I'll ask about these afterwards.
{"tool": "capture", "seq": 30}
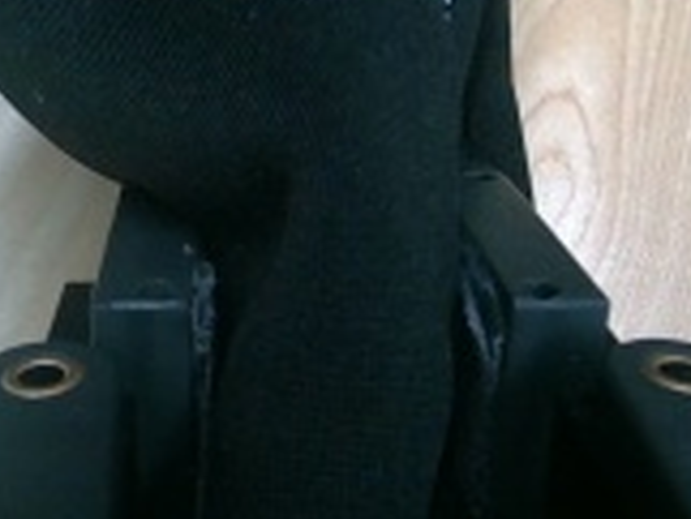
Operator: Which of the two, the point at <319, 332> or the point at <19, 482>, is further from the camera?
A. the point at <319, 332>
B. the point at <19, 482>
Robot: A. the point at <319, 332>
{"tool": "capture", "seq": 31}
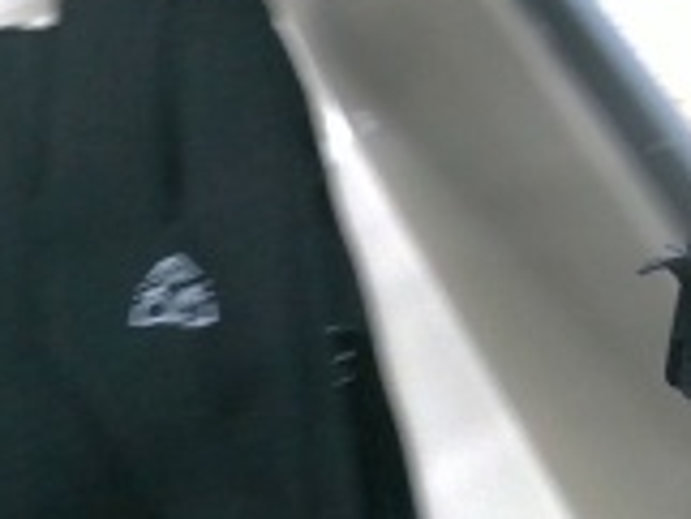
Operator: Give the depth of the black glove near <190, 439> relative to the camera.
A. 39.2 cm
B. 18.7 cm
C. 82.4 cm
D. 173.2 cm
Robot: B. 18.7 cm
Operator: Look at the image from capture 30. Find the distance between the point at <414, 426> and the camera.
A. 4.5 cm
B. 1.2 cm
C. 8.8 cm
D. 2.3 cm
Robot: C. 8.8 cm
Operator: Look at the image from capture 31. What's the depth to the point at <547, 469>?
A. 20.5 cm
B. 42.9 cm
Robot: A. 20.5 cm
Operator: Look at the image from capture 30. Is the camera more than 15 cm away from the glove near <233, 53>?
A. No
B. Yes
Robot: A. No
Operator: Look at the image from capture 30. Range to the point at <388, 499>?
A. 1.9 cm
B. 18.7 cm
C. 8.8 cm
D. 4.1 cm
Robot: C. 8.8 cm
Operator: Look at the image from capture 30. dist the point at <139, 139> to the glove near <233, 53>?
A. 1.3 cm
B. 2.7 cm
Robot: A. 1.3 cm
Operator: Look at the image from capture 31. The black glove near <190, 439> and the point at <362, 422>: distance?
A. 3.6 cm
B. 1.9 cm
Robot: A. 3.6 cm
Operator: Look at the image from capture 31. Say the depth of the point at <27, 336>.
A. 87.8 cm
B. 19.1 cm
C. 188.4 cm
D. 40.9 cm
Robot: B. 19.1 cm
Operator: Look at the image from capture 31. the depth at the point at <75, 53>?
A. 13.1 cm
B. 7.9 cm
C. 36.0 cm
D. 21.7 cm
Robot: D. 21.7 cm
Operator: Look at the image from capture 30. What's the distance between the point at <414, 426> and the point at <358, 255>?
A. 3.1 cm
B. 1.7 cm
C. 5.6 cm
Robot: B. 1.7 cm
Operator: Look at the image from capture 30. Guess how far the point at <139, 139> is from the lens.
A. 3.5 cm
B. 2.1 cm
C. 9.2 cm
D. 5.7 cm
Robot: C. 9.2 cm
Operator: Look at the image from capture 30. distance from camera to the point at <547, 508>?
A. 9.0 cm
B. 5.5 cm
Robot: A. 9.0 cm
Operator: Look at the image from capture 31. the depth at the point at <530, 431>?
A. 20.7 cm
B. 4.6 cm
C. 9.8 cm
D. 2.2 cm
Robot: A. 20.7 cm
